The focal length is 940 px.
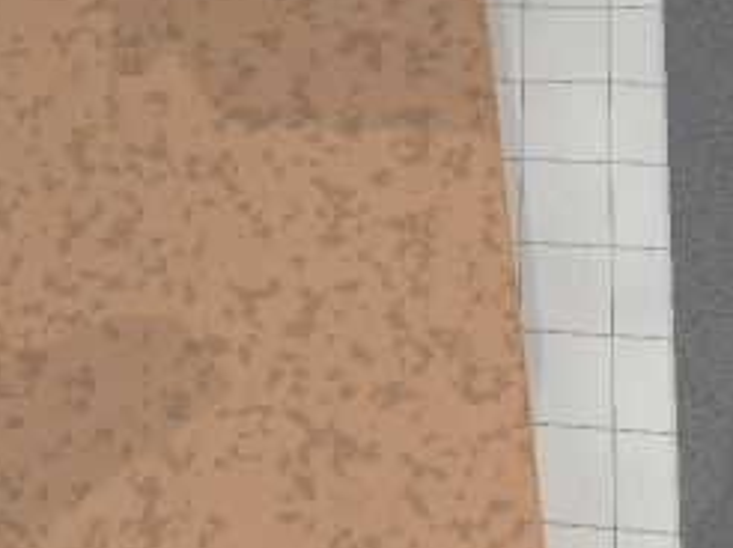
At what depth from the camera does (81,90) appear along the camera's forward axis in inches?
7.02

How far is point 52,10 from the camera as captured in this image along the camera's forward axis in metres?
0.18

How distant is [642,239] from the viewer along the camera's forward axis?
26.0 cm

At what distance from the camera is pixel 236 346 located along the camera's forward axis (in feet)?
0.54

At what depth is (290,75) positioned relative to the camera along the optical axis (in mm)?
176

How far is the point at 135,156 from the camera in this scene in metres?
0.17

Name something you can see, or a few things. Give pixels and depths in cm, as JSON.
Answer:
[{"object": "box", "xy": [67, 198], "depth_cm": 17.4}]

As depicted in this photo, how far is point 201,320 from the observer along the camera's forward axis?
167 millimetres
